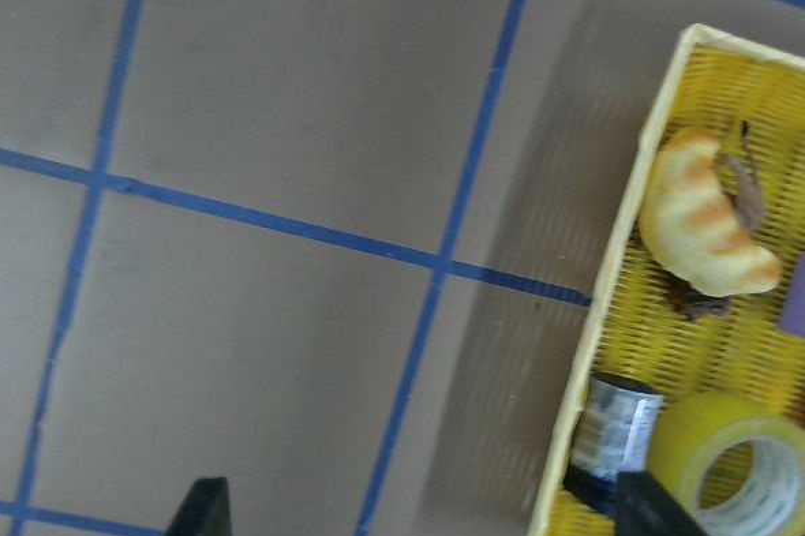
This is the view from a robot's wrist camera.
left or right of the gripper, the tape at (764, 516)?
With the gripper as reference, the tape at (764, 516) sits to the right.
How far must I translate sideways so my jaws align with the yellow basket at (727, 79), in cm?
Measured sideways from the fingers, the position of the yellow basket at (727, 79) is 23.3 cm right.
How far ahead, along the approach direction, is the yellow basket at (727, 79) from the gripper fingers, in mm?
Along the tool axis, the yellow basket at (727, 79) sits beyond the tool tip by 289 mm.
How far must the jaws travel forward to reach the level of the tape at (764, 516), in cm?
Ignoring sideways offset, the tape at (764, 516) is ahead of the fingertips along the gripper's axis by 28.7 cm.
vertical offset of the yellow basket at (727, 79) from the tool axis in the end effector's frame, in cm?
The gripper's vertical error to the yellow basket at (727, 79), expressed in its own frame, is 15.7 cm up.
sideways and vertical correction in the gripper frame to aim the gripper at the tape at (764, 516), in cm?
The sideways and vertical offset from the gripper's axis to the tape at (764, 516) is 27.6 cm right and 15.7 cm down.
